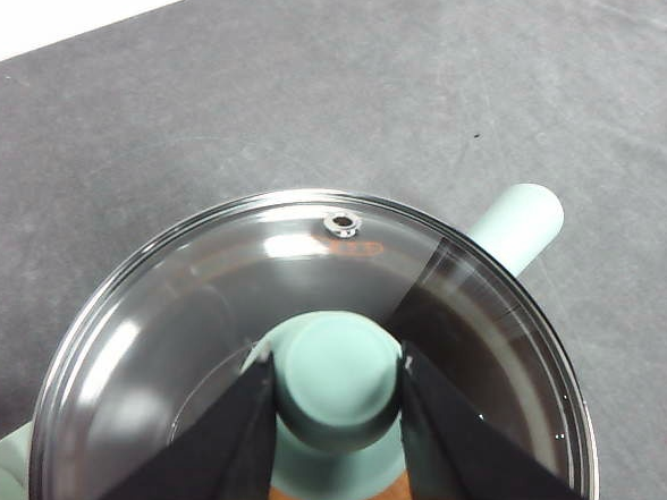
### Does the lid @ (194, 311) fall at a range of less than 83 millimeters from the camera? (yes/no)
no

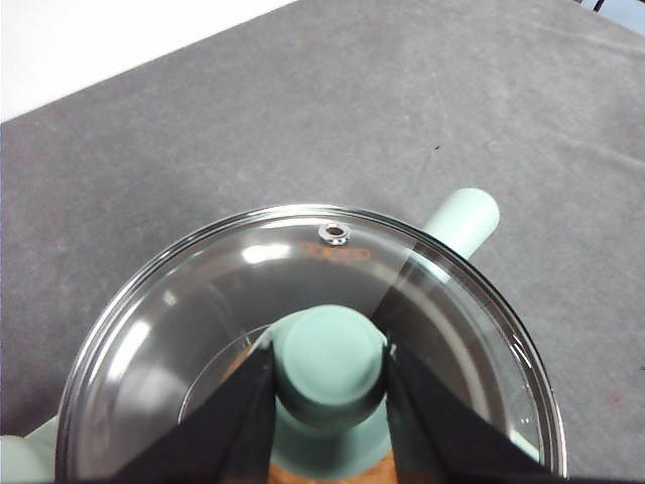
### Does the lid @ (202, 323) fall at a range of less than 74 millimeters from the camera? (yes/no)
no

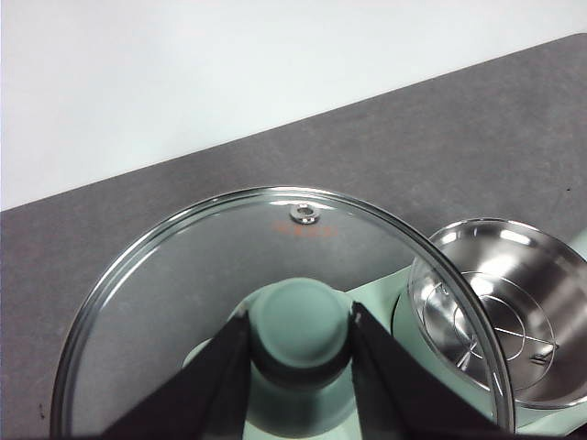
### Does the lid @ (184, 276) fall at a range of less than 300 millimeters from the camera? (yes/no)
yes

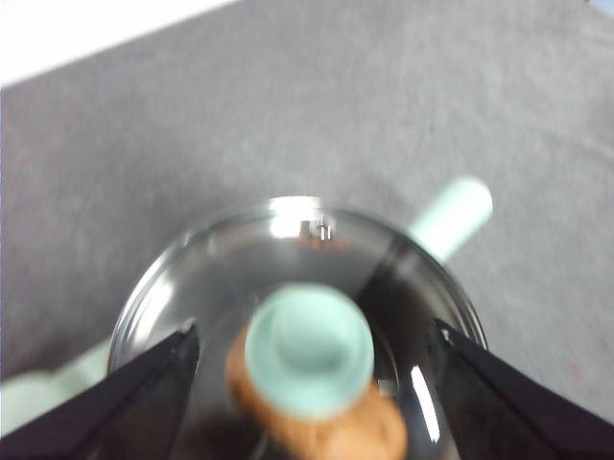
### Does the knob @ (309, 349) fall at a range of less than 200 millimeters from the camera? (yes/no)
yes

